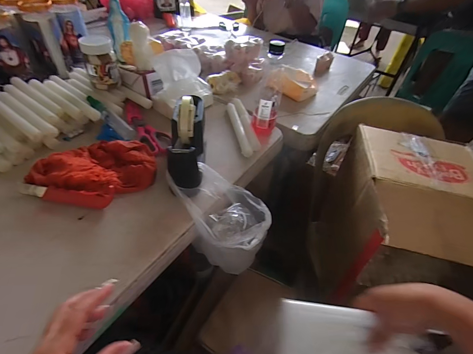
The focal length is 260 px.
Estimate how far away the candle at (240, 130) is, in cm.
61.9
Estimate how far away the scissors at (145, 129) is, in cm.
61.0
